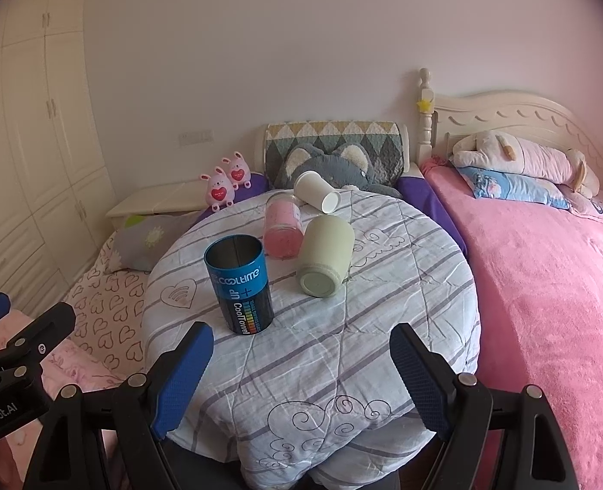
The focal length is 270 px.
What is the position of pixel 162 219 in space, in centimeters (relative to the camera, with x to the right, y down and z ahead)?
(-70.7, -13.8, 122.4)

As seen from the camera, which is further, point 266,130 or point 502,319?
point 266,130

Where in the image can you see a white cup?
(316, 191)

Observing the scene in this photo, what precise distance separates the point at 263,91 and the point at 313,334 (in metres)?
1.347

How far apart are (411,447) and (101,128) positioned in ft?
7.858

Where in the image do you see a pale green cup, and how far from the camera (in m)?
(325, 255), 0.339 m

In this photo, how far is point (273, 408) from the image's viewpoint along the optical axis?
0.231 metres

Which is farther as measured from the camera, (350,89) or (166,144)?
(166,144)

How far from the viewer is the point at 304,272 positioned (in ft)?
1.099

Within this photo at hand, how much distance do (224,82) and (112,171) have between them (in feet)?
3.979

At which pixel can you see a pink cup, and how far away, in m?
(280,229), 0.409 m

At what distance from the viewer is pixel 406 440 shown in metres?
0.241

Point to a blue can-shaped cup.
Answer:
[241,281]

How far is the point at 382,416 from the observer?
22.2 cm

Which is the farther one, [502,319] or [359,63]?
[359,63]

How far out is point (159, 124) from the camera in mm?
1434

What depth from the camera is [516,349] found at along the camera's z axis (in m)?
0.386

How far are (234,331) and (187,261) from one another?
198 mm

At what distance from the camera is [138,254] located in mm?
1132

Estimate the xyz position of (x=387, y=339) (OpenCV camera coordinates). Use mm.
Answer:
(99, 108, 281)

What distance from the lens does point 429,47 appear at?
0.938 metres

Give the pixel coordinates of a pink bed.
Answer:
(562,284)

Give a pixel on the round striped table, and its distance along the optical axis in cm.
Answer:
(391, 306), 32.2 cm
